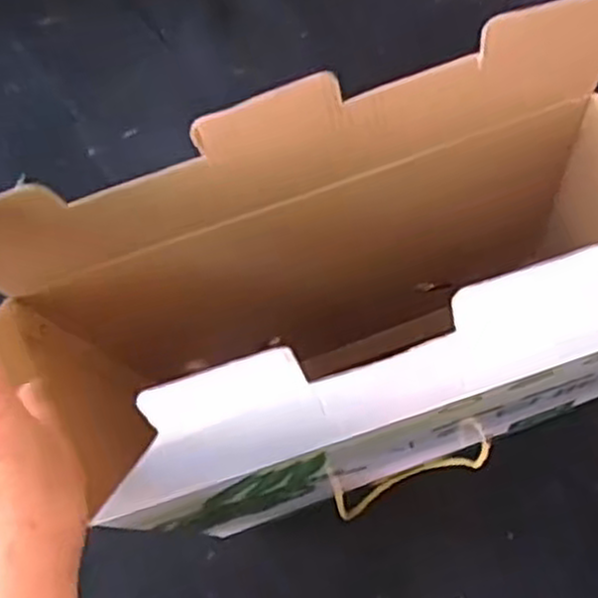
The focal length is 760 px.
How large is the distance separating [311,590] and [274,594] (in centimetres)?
3.8

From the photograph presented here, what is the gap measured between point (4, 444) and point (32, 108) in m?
0.657

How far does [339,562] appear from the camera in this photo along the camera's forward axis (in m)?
0.725

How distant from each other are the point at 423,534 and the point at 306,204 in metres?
0.384

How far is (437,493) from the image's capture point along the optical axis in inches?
28.26

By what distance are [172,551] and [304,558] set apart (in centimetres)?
13.2

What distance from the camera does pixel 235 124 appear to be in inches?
14.49

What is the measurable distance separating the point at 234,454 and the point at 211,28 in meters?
0.629

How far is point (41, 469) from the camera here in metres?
0.320

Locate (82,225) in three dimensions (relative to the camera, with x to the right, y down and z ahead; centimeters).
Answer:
(-10.3, -3.4, 38.7)

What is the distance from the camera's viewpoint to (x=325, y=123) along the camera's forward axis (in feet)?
1.253

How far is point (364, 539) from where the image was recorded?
724 mm

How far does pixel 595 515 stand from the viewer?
2.229 ft

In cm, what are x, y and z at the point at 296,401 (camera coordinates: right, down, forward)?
(-0.1, 4.7, 34.7)

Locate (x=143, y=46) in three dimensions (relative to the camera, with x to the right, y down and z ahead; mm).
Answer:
(-163, -267, 867)

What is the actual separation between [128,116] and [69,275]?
0.486 meters

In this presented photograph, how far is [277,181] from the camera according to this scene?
42.5 centimetres

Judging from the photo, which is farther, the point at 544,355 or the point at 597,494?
the point at 597,494

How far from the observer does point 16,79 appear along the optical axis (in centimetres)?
89.3
